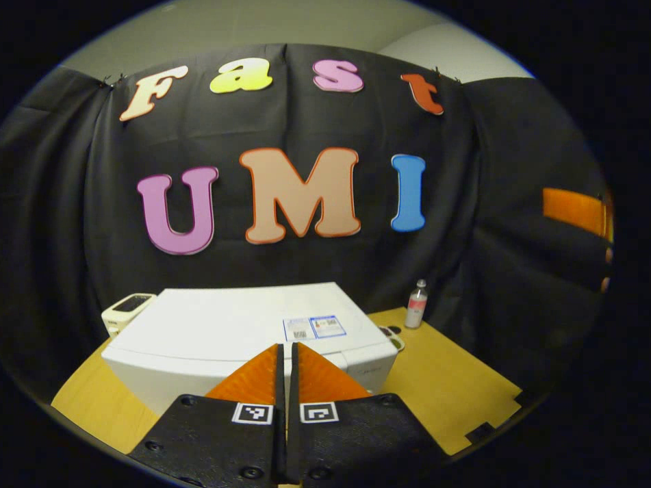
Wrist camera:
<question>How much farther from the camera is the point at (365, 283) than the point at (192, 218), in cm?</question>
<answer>16.3</answer>
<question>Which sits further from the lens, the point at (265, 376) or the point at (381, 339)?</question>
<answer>point at (381, 339)</answer>
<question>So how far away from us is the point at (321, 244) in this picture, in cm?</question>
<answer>66.2</answer>
